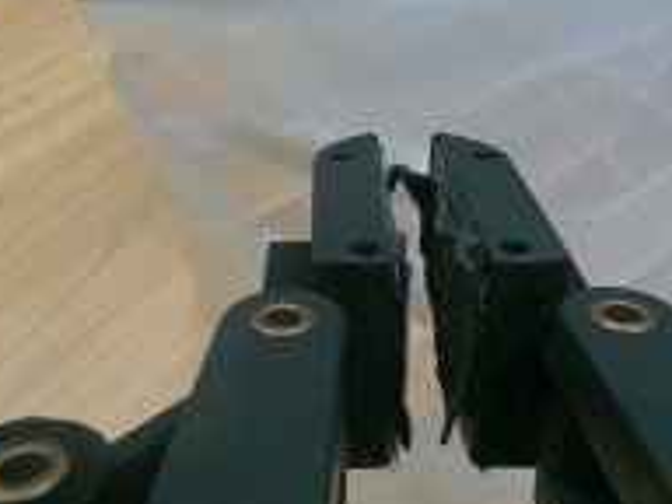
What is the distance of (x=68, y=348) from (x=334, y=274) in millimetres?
219

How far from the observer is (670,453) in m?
0.060

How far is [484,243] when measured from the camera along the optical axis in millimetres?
92

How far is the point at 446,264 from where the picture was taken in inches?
4.13

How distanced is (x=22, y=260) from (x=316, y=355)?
271 millimetres

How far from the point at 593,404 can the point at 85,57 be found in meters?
0.394

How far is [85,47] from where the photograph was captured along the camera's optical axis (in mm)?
419

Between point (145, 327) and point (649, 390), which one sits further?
point (145, 327)

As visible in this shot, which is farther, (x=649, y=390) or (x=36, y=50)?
(x=36, y=50)

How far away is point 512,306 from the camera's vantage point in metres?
0.088

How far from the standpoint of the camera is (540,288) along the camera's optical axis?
0.285 feet

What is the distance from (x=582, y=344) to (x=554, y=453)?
0.054 feet

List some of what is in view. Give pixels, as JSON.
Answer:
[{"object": "box wall", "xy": [190, 96]}]

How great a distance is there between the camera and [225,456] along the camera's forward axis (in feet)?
0.202

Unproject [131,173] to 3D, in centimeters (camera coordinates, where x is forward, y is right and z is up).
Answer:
(34.6, -9.3, 3.6)

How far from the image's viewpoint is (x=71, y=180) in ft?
1.131

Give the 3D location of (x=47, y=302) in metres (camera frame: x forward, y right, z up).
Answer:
(0.298, -0.112, -0.019)

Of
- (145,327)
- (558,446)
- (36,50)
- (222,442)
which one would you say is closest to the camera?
(222,442)
